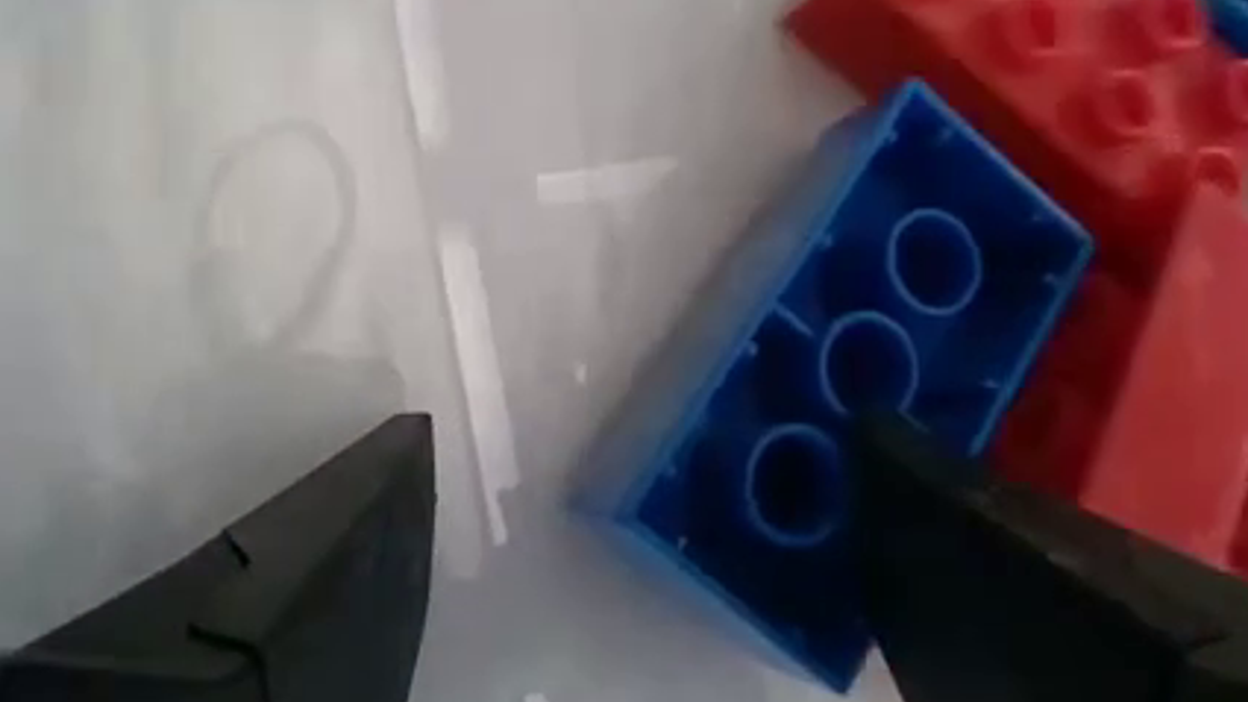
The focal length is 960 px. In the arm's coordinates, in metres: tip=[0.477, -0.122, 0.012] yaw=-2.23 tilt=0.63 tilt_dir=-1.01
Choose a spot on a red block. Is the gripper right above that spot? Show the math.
Red block: at (1134, 427)
Spot straight below the gripper: (625, 464)
Error right in the image ~ 0.052 m
Error up in the image ~ 0.003 m
Image right, in the arm's axes = (cos(yaw), sin(yaw)) = (cos(-2.23), sin(-2.23)) = (-0.612, -0.790)
Image up, in the arm's axes = (-sin(yaw), cos(yaw)) = (0.790, -0.612)
Move = error right * image right + error up * image up = 0.052 * (-0.612, -0.790) + 0.003 * (0.790, -0.612) = (-0.029, -0.043) m
New position = tip + move = (0.477, -0.122) + (-0.029, -0.043) = (0.448, -0.165) m
Distance to move = sqrt((-0.029)**2 + (-0.043)**2) = 0.052 m
Lined up (within 0.02 m)? 0.052 >= 0.02, so no
